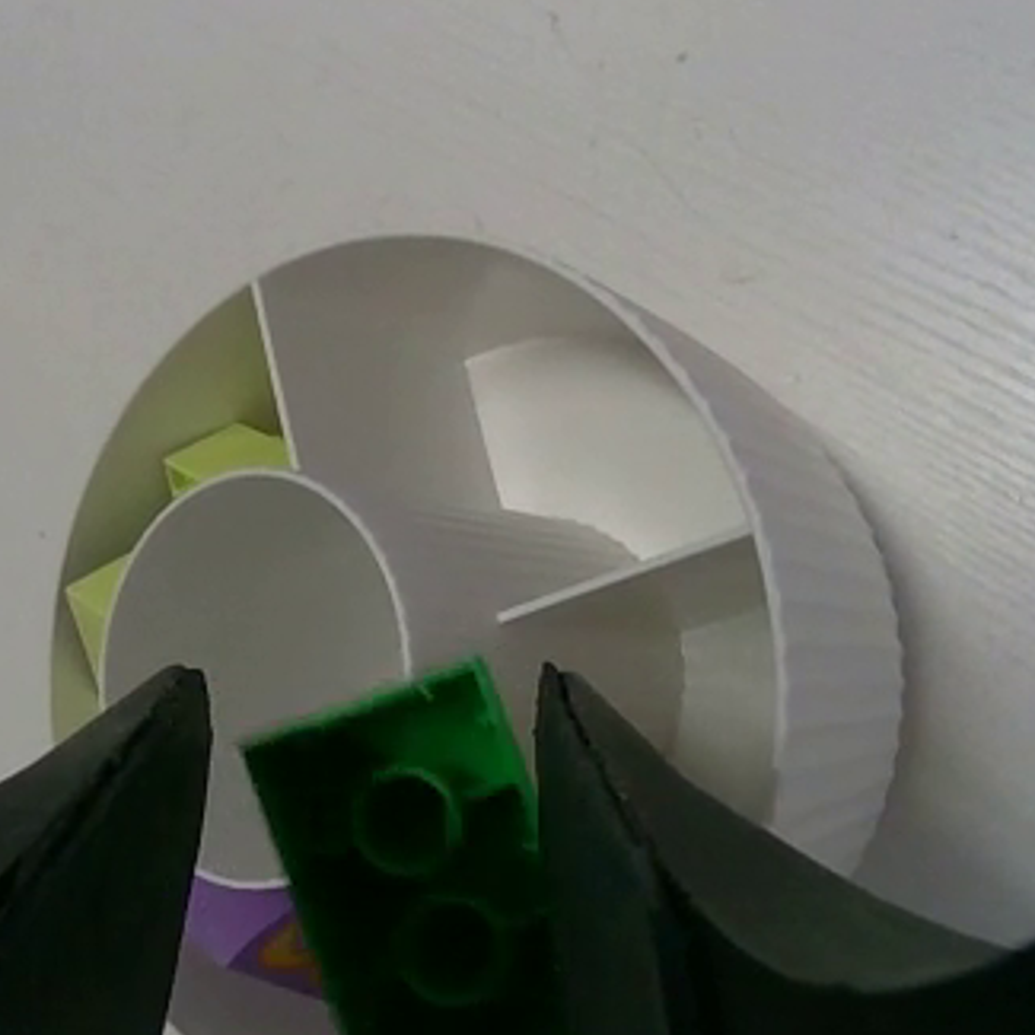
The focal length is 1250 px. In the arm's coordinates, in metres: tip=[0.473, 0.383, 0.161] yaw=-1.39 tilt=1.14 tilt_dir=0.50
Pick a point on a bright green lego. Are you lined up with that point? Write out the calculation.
Bright green lego: pixel (399, 804)
Spot straight below the gripper: (371, 699)
Gap right in the image ~ 0.004 m
Gap up in the image ~ -0.013 m
Image right, in the arm's axes = (cos(yaw), sin(yaw)) = (cos(-1.39), sin(-1.39)) = (0.180, -0.984)
Image up, in the arm's axes = (-sin(yaw), cos(yaw)) = (0.984, 0.180)
Move = gap right * image right + gap up * image up = 0.004 * (0.180, -0.984) + (-0.013) * (0.984, 0.180) = (-0.012, -0.006) m
Goal = tip + move = (0.473, 0.383) + (-0.012, -0.006) = (0.461, 0.377) m
Length of the move = sqrt((-0.012)**2 + (-0.006)**2) = 0.013 m
Lined up (within 0.02 m)? 0.013 < 0.02, so yes
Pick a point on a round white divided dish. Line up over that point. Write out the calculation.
Round white divided dish: pixel (539, 479)
Spot straight below the gripper: (371, 699)
Gap right in the image ~ -0.050 m (measured parallel to the ground, though from here the point appears right of the landing spot)
Gap up in the image ~ 0.057 m
Image right, in the arm's axes = (cos(yaw), sin(yaw)) = (cos(-1.39), sin(-1.39)) = (0.180, -0.984)
Image up, in the arm's axes = (-sin(yaw), cos(yaw)) = (0.984, 0.180)
Move = gap right * image right + gap up * image up = -0.050 * (0.180, -0.984) + 0.057 * (0.984, 0.180) = (0.047, 0.059) m
Goal = tip + move = (0.473, 0.383) + (0.047, 0.059) = (0.520, 0.442) m
Length of the move = sqrt(0.047**2 + 0.059**2) = 0.075 m
Lined up already (within 0.02 m)? 0.075 >= 0.02, so no
